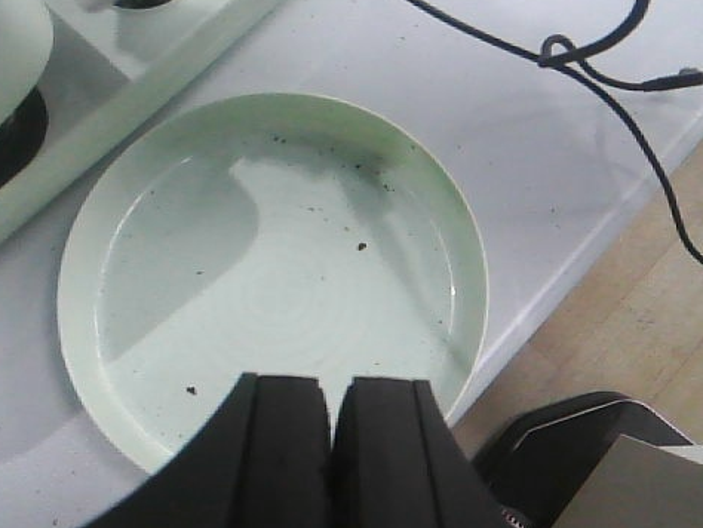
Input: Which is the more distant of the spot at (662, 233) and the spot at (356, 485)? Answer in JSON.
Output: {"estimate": "spot at (662, 233)"}
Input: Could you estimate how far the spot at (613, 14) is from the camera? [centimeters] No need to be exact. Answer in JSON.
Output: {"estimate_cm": 38}
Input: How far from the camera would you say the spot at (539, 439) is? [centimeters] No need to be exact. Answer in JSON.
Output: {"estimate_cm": 98}
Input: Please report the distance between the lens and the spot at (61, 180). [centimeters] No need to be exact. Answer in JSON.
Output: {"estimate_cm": 31}
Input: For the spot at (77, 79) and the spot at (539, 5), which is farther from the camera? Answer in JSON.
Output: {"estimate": "spot at (539, 5)"}
